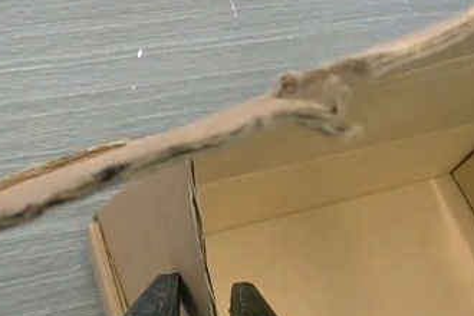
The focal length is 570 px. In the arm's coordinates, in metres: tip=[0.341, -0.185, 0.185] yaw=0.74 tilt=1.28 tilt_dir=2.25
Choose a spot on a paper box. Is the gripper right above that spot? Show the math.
Paper box: pixel (387, 190)
Spot straight below the gripper: (199, 285)
Gap right in the image ≈ 0.158 m
Gap up in the image ≈ 0.123 m
Image right, in the arm's axes = (cos(yaw), sin(yaw)) = (cos(0.74), sin(0.74)) = (0.738, 0.674)
Image up, in the arm's axes = (-sin(yaw), cos(yaw)) = (-0.674, 0.738)
Move = gap right × image right + gap up × image up = 0.158 × (0.738, 0.674) + 0.123 × (-0.674, 0.738) = (0.034, 0.197) m
Target = tip + move = (0.341, -0.185) + (0.034, 0.197) = (0.375, 0.012) m
Distance to move = √(0.034² + 0.197²) = 0.200 m
Lined up (within 0.02 m)? 0.200 ≥ 0.02, so no
